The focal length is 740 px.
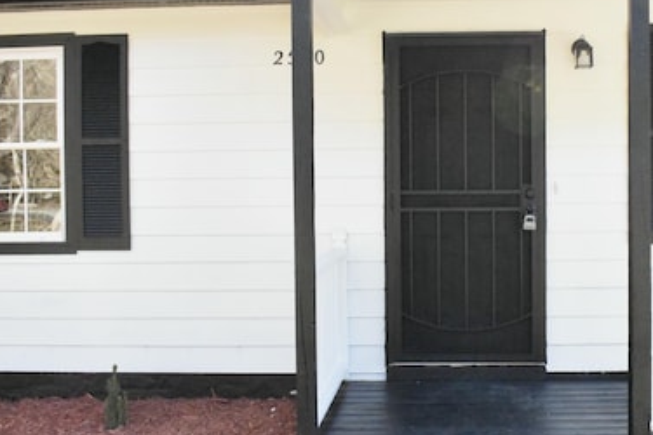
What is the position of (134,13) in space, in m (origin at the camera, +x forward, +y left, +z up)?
(4.85, 1.19, 1.29)

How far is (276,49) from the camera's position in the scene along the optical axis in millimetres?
4698

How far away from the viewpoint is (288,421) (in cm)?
443

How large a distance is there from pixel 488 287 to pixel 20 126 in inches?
126

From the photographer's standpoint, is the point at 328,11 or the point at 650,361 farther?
the point at 328,11

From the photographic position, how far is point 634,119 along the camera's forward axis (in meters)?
3.15

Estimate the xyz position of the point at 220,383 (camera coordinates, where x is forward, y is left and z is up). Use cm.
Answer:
(488, 66, -106)

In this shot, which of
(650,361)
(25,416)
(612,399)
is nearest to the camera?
(650,361)

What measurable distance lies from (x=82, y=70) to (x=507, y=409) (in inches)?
131

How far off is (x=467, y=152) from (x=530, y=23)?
876mm

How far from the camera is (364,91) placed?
180 inches

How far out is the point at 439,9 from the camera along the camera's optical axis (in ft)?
14.8

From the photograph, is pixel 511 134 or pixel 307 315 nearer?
pixel 307 315

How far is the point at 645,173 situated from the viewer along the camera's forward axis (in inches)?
124

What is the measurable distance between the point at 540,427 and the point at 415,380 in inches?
43.3

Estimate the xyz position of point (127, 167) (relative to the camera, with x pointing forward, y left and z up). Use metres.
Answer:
(4.88, 1.24, 0.32)

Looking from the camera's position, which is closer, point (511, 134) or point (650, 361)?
point (650, 361)

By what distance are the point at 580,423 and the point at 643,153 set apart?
141 centimetres

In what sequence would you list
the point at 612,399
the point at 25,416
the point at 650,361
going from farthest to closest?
1. the point at 25,416
2. the point at 612,399
3. the point at 650,361

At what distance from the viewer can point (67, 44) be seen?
4917mm

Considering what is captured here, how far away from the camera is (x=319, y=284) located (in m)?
3.69

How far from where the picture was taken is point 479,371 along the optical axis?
456 centimetres

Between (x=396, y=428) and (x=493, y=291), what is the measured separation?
1272 millimetres
